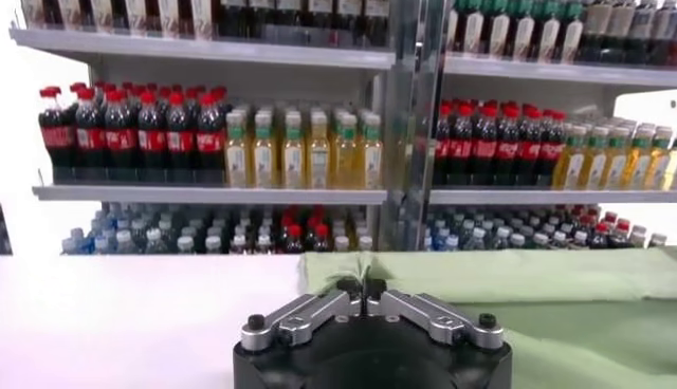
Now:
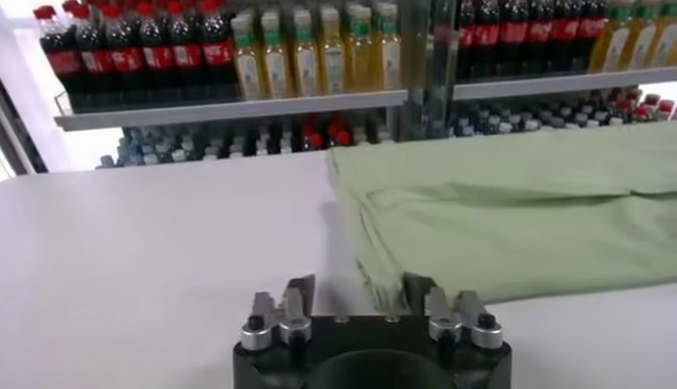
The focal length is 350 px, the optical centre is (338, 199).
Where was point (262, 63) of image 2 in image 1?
[251, 155]
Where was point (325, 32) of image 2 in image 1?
[313, 132]
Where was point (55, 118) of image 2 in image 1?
[33, 188]
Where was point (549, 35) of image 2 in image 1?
[515, 154]
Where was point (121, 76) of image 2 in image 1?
[111, 154]
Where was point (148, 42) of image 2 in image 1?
[144, 126]
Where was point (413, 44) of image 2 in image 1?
[393, 151]
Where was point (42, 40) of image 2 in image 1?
[41, 116]
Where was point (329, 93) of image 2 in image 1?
[312, 187]
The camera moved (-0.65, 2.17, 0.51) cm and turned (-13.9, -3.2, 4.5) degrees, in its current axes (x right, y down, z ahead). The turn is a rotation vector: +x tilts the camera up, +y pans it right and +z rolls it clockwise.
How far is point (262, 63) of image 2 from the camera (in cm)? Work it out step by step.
Same point in image 1: (251, 155)
Lens distortion: small
Corrected for the turn = (251, 155) rotated by (13.9, 3.2, -4.5) degrees = (260, 72)
Disparity in y = 72 - 63 = 9 px, too small to triangulate
Depth by eye ≈ 88.0 cm
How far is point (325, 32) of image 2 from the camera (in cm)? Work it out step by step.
Same point in image 1: (313, 132)
Lens distortion: small
Corrected for the turn = (313, 132) rotated by (13.9, 3.2, -4.5) degrees = (322, 40)
Disparity in y = 40 - 32 = 8 px, too small to triangulate
Depth by eye ≈ 85.8 cm
